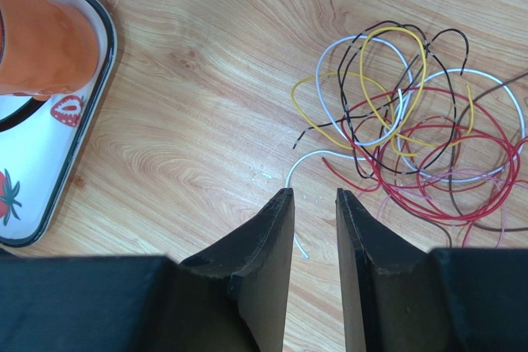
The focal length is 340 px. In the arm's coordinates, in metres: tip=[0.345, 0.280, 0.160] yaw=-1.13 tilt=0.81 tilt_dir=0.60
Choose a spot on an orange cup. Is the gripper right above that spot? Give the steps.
Orange cup: pixel (27, 41)
Spot straight below the gripper: (343, 165)
Offset right in the image ≈ -0.220 m
Offset up in the image ≈ 0.095 m
Image right, in the arm's axes = (cos(yaw), sin(yaw)) = (cos(-1.13), sin(-1.13)) = (0.427, -0.904)
Image up, in the arm's axes = (-sin(yaw), cos(yaw)) = (0.904, 0.427)
Move = offset right × image right + offset up × image up = -0.220 × (0.427, -0.904) + 0.095 × (0.904, 0.427) = (-0.008, 0.239) m
New position = tip + move = (0.345, 0.280) + (-0.008, 0.239) = (0.337, 0.519) m
Length of the move = √((-0.008)² + 0.239²) = 0.239 m
Lined up (within 0.02 m)? 0.239 ≥ 0.02, so no
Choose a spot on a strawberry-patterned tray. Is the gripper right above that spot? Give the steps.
Strawberry-patterned tray: pixel (51, 153)
Spot straight below the gripper: (343, 165)
Offset right in the image ≈ -0.290 m
Offset up in the image ≈ 0.009 m
Image right, in the arm's axes = (cos(yaw), sin(yaw)) = (cos(-1.13), sin(-1.13)) = (0.427, -0.904)
Image up, in the arm's axes = (-sin(yaw), cos(yaw)) = (0.904, 0.427)
Move = offset right × image right + offset up × image up = -0.290 × (0.427, -0.904) + 0.009 × (0.904, 0.427) = (-0.116, 0.266) m
New position = tip + move = (0.345, 0.280) + (-0.116, 0.266) = (0.229, 0.546) m
Length of the move = √((-0.116)² + 0.266²) = 0.290 m
Lined up (within 0.02 m)? 0.290 ≥ 0.02, so no
